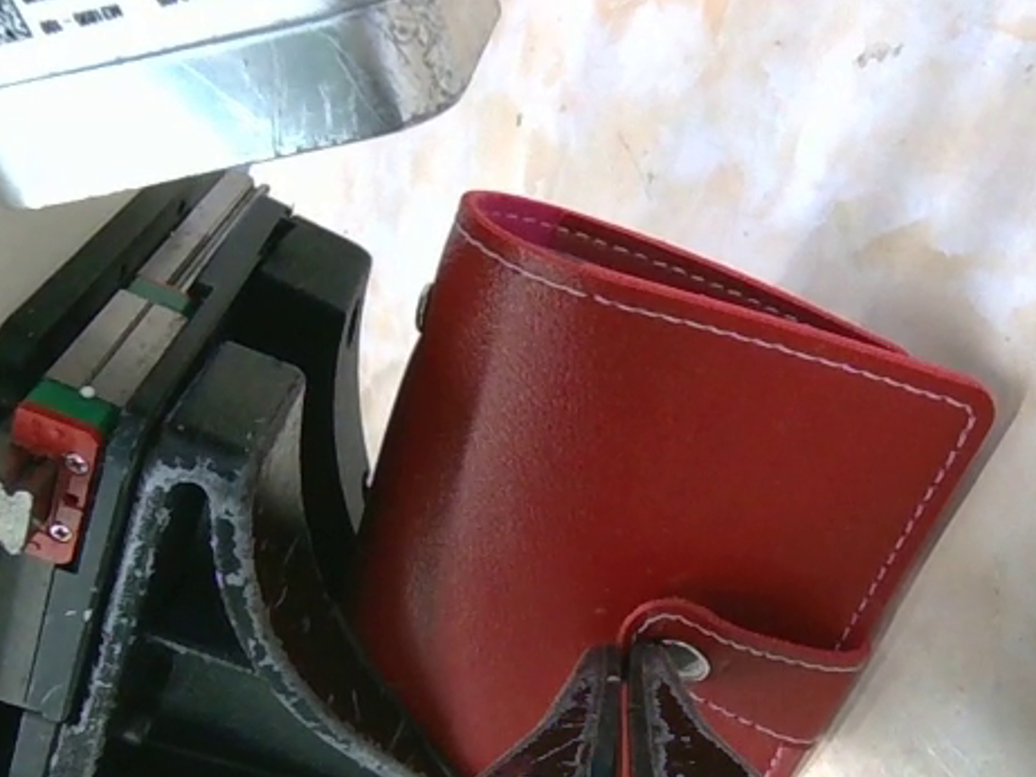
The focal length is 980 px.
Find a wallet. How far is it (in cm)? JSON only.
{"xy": [677, 456], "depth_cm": 13.1}
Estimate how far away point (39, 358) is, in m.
0.097
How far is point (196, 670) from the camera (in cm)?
14.0
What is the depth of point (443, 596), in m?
0.144
